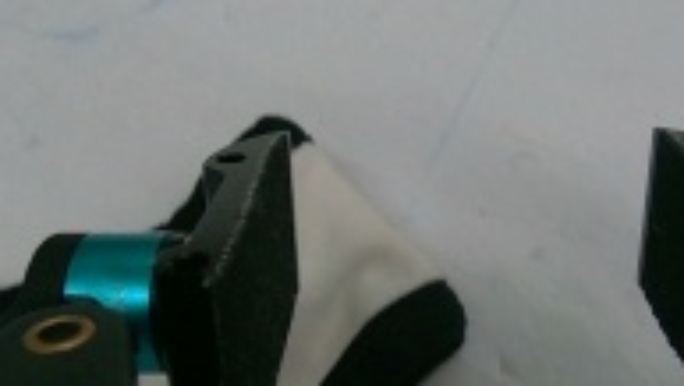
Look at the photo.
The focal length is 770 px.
* **sensor-to-spot at pixel x=267, y=253 distance (mm):** 97
* **the spot at pixel x=72, y=341 camera range (mm):** 71
* **lens-to-spot at pixel x=15, y=285 distance (mm):** 151
* **the spot at pixel x=515, y=83 observed depth (mm):** 153
